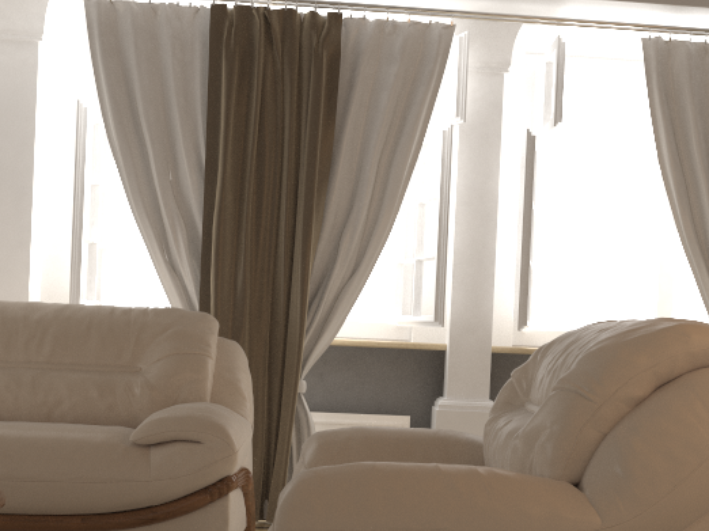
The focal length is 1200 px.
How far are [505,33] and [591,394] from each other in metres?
3.43

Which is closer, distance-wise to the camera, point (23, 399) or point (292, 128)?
point (23, 399)

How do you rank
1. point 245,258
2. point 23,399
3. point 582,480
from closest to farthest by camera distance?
point 582,480 < point 23,399 < point 245,258

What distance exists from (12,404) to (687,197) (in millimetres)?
2953

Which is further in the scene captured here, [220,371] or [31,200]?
[31,200]

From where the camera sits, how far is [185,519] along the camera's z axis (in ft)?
12.7

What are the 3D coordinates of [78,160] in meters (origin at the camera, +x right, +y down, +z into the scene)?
(-1.20, -0.45, 5.45)

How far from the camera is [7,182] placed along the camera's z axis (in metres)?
5.65

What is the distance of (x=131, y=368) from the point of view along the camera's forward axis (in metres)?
4.48

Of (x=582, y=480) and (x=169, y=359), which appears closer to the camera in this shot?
(x=582, y=480)

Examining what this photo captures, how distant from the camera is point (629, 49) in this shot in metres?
5.97

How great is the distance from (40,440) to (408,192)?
2.73 meters

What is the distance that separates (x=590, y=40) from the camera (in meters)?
5.84

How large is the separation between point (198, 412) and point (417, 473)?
1669 millimetres

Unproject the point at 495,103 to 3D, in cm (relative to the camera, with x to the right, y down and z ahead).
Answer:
(66, -75, 567)

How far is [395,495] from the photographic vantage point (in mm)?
2352

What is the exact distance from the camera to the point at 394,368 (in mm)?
5967

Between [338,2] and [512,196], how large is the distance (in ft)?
4.51

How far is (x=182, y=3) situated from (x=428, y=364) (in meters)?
2.05

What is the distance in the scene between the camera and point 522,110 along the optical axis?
6.04 meters

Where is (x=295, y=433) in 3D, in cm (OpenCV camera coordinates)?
(-26, 73, 523)

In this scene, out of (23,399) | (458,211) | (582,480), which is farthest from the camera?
(458,211)

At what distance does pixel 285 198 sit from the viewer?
5.21 m
